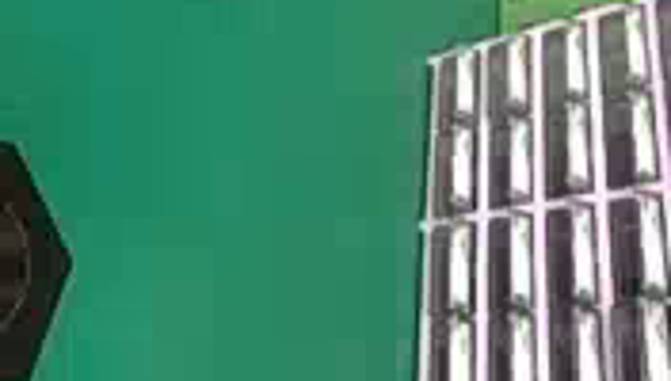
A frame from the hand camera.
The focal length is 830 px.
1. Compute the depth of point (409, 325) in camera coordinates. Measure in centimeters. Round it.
64
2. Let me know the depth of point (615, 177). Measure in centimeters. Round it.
62
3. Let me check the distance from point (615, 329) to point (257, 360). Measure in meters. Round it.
0.24
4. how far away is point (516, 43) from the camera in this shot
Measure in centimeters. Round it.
71
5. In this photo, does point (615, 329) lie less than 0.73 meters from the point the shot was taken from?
yep
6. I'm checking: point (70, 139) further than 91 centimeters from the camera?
nope
